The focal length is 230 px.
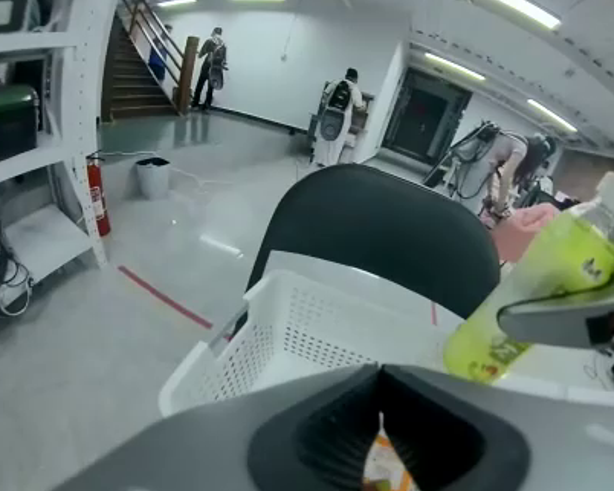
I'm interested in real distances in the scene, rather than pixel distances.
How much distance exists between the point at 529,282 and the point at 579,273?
0.037 metres

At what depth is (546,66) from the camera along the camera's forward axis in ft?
5.600

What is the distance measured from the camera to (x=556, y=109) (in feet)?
7.670

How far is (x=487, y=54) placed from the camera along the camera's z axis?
248.3 cm

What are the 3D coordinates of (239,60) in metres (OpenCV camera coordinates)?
(-1.531, -3.535, 3.937)

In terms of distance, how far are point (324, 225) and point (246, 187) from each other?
6.440 ft

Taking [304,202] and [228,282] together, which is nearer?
[304,202]

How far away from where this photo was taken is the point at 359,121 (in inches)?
138.49

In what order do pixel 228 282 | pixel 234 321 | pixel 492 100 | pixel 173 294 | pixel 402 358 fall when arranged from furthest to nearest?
pixel 492 100 → pixel 228 282 → pixel 173 294 → pixel 402 358 → pixel 234 321

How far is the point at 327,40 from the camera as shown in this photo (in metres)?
3.230

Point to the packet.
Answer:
(385, 470)

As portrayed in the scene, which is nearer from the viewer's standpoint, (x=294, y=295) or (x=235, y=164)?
(x=294, y=295)

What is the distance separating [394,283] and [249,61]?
5.171m

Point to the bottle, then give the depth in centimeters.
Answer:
[541,280], 10.1 centimeters

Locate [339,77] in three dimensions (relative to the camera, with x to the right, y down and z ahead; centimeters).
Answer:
(39.7, -285.6, 342.1)

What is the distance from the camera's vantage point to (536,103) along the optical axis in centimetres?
248.3

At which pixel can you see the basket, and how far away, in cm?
(326, 326), 38.3 cm

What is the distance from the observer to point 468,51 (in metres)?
2.782

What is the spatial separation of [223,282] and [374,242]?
992mm

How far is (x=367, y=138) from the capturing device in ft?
12.456
